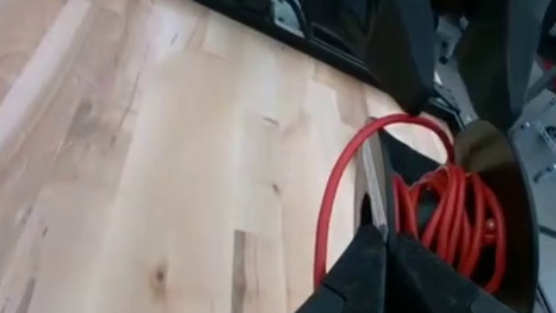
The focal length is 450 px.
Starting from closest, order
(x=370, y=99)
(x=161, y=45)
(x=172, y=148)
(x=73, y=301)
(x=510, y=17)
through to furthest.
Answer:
(x=510, y=17)
(x=73, y=301)
(x=172, y=148)
(x=161, y=45)
(x=370, y=99)

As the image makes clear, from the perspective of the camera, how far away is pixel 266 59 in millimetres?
572

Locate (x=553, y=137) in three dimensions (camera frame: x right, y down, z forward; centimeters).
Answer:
(193.7, -13.7, 293.3)

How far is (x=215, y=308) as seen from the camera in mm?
316

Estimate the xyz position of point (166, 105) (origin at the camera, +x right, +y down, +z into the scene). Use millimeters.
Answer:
(-98, -46, 431)

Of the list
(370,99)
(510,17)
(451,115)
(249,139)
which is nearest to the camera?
(510,17)

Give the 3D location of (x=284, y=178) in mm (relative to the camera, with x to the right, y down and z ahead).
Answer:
(8, 21, 439)

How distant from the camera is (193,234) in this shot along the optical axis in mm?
349

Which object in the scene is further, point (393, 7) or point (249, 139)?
point (249, 139)

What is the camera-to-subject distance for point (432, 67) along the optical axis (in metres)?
0.114

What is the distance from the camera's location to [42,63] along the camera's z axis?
15.59 inches

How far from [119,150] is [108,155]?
0.011 metres

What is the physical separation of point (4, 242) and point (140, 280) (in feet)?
0.257

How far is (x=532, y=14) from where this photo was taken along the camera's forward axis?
131 mm

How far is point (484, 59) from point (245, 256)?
0.258 metres

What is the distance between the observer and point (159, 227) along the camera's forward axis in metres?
0.341

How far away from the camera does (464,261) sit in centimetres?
10.8

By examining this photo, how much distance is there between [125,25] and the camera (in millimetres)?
481

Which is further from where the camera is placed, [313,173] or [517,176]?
[313,173]

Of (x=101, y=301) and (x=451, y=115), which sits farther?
(x=451, y=115)

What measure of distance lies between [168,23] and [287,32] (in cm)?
16.1

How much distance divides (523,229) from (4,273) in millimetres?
276

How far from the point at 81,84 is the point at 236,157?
13.9 centimetres
